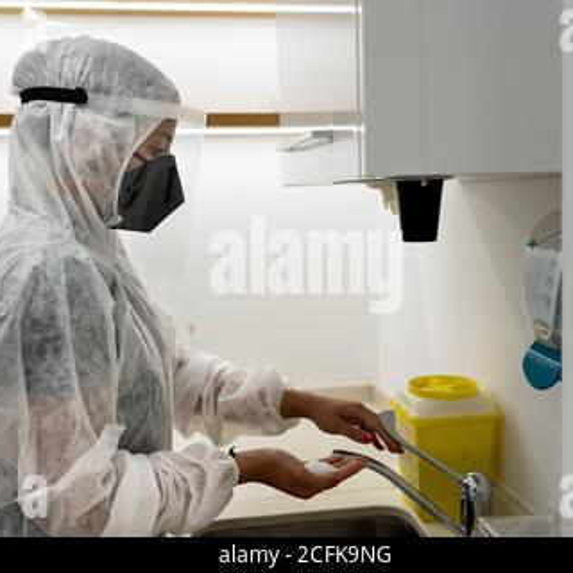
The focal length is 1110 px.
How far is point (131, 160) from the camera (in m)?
1.62
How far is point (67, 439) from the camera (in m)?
1.41
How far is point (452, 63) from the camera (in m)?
1.44
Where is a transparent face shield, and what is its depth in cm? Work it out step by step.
Position in the image: (158, 185)
Edges: (156, 101), (158, 280)
Apparent size = √((158 - 156)² + (280 - 101)²) = 179 px
True size ≈ 26.9 cm
Depth = focal length × true size / apparent size = 1110 × 26.9 / 179 = 166.8 cm
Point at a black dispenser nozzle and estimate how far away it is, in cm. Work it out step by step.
Position in the image: (419, 208)
Edges: (418, 242), (421, 179)
Apparent size = √((421 - 418)² + (242 - 179)²) = 63 px
True size ≈ 9.9 cm
Depth = focal length × true size / apparent size = 1110 × 9.9 / 63 = 174.4 cm
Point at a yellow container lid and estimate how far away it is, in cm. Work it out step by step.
Position in the image: (443, 387)
Edges: (409, 385), (478, 387)
Apparent size = √((478 - 409)² + (387 - 385)²) = 69 px
True size ≈ 12.1 cm
Depth = focal length × true size / apparent size = 1110 × 12.1 / 69 = 194.7 cm
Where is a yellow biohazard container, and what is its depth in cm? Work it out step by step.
Position in the image: (444, 436)
Edges: (444, 513), (446, 376)
Apparent size = √((446 - 444)² + (513 - 376)²) = 137 px
True size ≈ 23.1 cm
Depth = focal length × true size / apparent size = 1110 × 23.1 / 137 = 187.2 cm
